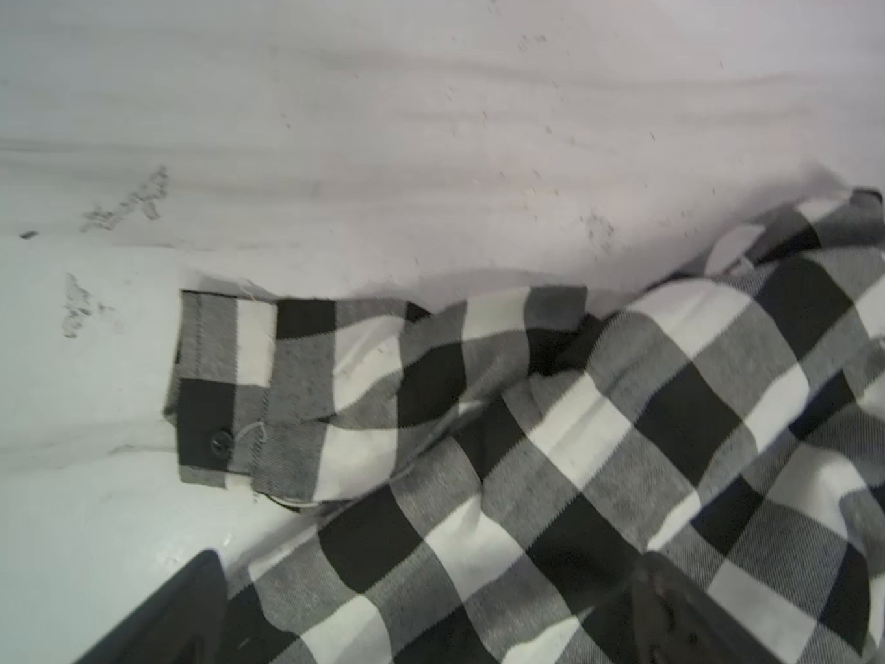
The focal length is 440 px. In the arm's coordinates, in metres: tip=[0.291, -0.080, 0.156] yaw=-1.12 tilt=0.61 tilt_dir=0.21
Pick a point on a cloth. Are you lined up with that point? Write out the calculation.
Cloth: pixel (631, 416)
Where the gripper would land if lowered straight down: (387, 469)
Offset right in the image ≈ 0.113 m
Offset up in the image ≈ 0.026 m
Image right, in the arm's axes = (cos(yaw), sin(yaw)) = (cos(-1.12), sin(-1.12)) = (0.436, -0.900)
Image up, in the arm's axes = (-sin(yaw), cos(yaw)) = (0.900, 0.436)
Move = offset right * image right + offset up * image up = 0.113 * (0.436, -0.900) + 0.026 * (0.900, 0.436) = (0.073, -0.090) m
Target = tip + move = (0.291, -0.080) + (0.073, -0.090) = (0.364, -0.170) m
Distance to move = sqrt(0.073^2 + (-0.090)^2) = 0.116 m
Lined up (within 0.02 m)? 0.116 >= 0.02, so no
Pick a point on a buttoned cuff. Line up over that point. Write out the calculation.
Buttoned cuff: pixel (225, 384)
Where the gripper would land if lowered straight down: (387, 469)
Offset right in the image ≈ -0.079 m
Offset up in the image ≈ 0.041 m
Image right, in the arm's axes = (cos(yaw), sin(yaw)) = (cos(-1.12), sin(-1.12)) = (0.436, -0.900)
Image up, in the arm's axes = (-sin(yaw), cos(yaw)) = (0.900, 0.436)
Move = offset right * image right + offset up * image up = -0.079 * (0.436, -0.900) + 0.041 * (0.900, 0.436) = (0.002, 0.089) m
Target = tip + move = (0.291, -0.080) + (0.002, 0.089) = (0.293, 0.009) m
Distance to move = sqrt(0.002^2 + 0.089^2) = 0.089 m
Lined up before moving (within 0.02 m)? 0.089 >= 0.02, so no
